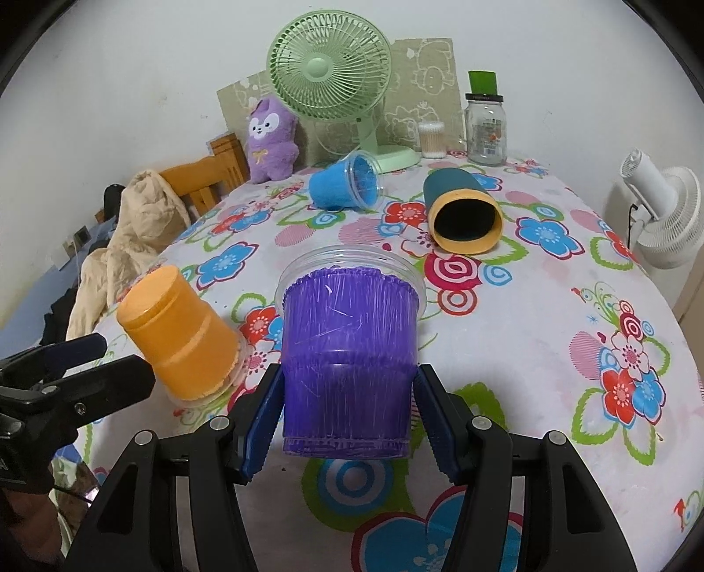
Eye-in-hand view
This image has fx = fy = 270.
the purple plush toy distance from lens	52 centimetres
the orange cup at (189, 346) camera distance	14 centimetres
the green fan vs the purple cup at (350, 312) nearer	the purple cup
